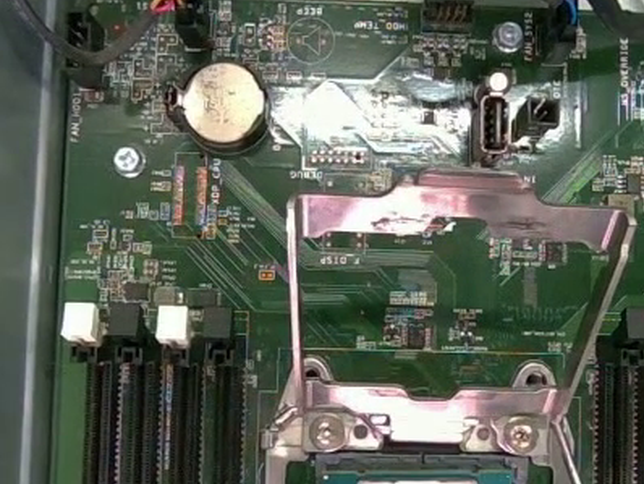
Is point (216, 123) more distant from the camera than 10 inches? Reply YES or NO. NO.
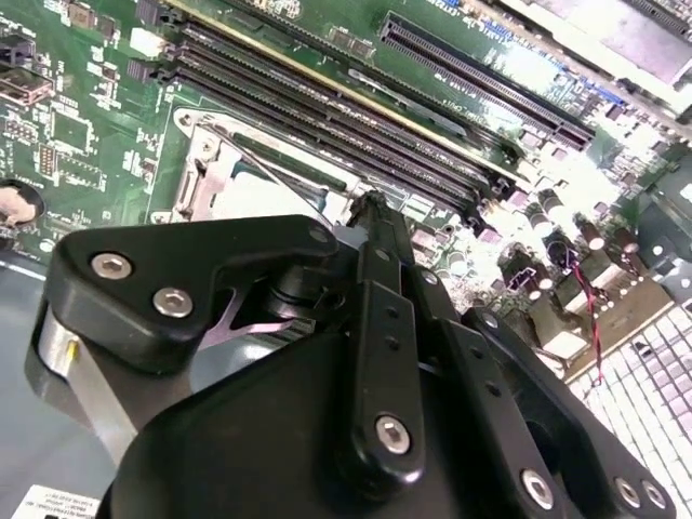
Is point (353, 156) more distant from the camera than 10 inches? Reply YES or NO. NO.
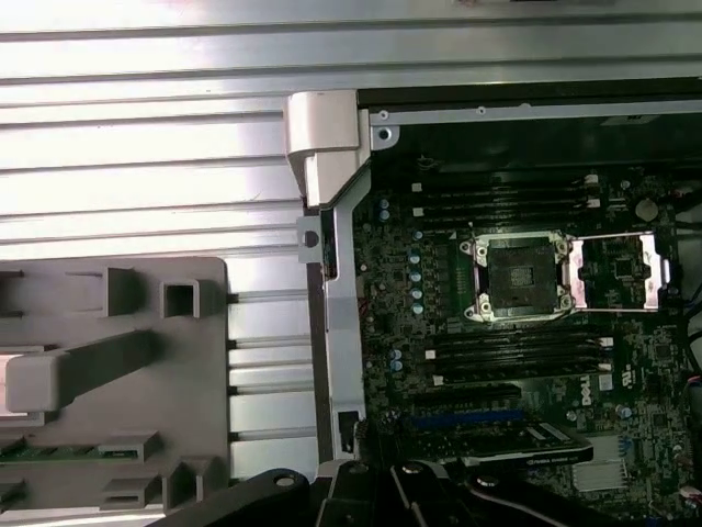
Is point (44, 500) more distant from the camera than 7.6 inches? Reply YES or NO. YES.
